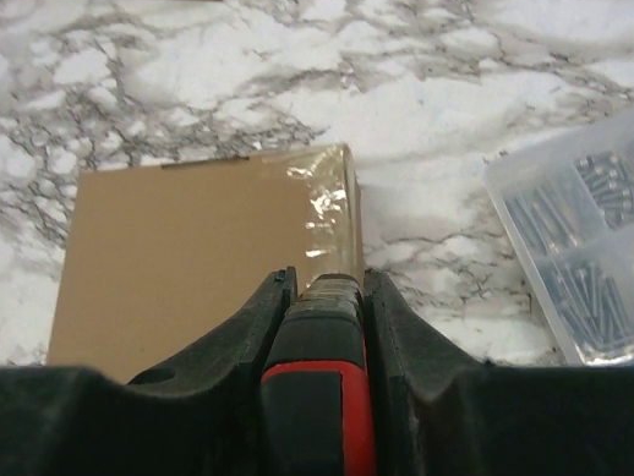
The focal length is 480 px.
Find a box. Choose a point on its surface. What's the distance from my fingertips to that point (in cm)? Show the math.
Where the fingertips would meet: at (334, 285), depth: about 14.9 cm
Box: at (171, 244), depth: about 28.9 cm
Ahead = object depth - fingertip depth = 28.9 - 14.9 = 14.0 cm
Right of the fingertips: about -10.4 cm
Down from the fingertips: about -0.6 cm
Straight-line distance = sqrt(ahead^2 + right^2 + down^2) = sqrt(14.0^2 + (-10.4)^2 + (-0.6)^2) = 17.5 cm
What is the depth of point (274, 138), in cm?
37.6
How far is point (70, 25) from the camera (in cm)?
45.9
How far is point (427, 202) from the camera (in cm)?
33.6
